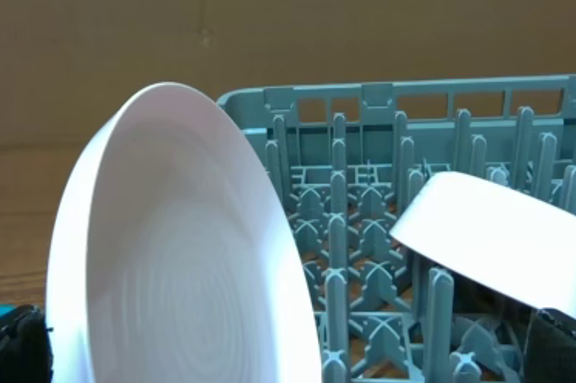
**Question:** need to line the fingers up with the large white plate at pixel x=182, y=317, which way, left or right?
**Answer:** left

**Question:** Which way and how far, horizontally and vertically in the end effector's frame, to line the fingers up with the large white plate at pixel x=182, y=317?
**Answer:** left by 1.6 inches; down by 2.7 inches

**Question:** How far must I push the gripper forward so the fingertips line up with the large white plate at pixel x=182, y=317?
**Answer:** 3.0 inches

